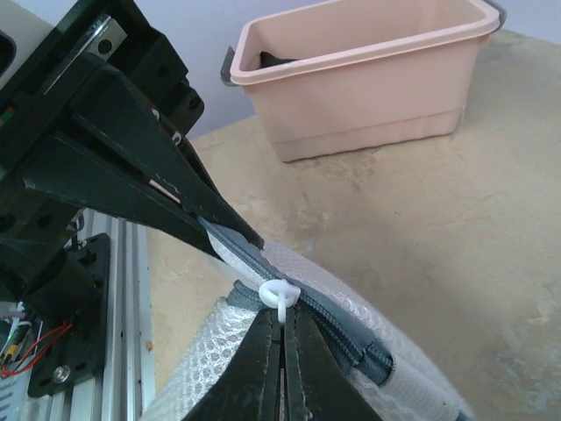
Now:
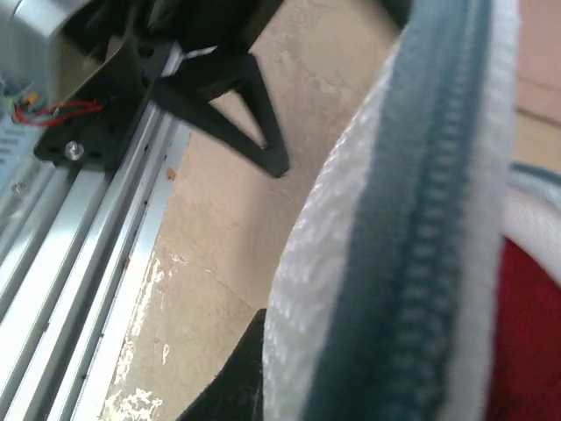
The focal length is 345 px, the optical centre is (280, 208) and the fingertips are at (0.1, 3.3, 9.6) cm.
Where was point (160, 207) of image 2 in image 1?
[151, 379]
